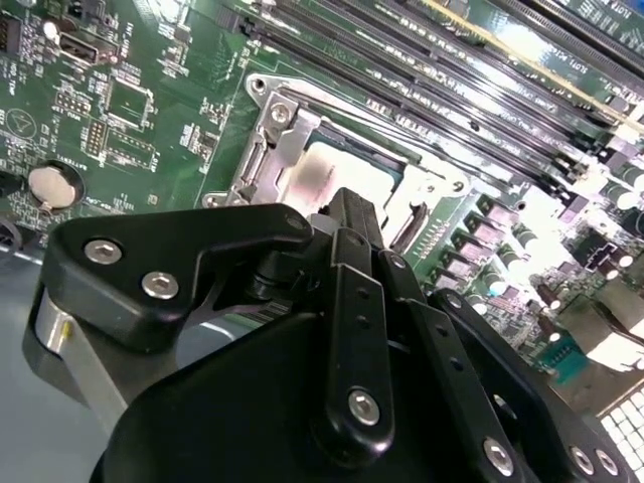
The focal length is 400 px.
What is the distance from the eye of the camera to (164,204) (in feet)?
0.607

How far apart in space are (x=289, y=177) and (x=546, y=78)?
0.354 ft

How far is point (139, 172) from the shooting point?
17.7 centimetres

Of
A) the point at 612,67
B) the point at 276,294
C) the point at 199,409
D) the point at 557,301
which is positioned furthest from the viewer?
the point at 557,301

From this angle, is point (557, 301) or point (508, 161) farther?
point (557, 301)

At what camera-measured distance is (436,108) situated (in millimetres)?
158

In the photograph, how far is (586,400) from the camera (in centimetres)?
20.3

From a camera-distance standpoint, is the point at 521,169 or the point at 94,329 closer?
the point at 94,329

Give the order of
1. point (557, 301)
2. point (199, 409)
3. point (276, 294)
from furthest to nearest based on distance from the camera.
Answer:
point (557, 301)
point (276, 294)
point (199, 409)

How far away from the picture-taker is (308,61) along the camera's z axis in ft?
0.496

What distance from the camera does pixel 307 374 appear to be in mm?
76

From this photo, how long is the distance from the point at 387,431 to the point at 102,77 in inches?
6.54

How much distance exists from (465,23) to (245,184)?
0.345 feet

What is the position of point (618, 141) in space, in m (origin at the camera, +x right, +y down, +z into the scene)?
(0.111, -0.036, 0.147)

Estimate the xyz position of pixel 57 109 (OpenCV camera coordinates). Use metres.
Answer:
(-0.110, -0.054, 0.164)

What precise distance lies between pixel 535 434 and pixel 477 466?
3.6 centimetres

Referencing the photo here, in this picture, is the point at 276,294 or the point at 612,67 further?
the point at 612,67

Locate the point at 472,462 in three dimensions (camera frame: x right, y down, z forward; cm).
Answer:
(2.4, 3.6, 6.3)

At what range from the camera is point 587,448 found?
8.4 cm

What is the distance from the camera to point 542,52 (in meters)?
0.148

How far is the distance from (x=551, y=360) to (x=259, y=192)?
186 millimetres

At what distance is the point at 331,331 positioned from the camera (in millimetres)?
79

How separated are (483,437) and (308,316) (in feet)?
0.138
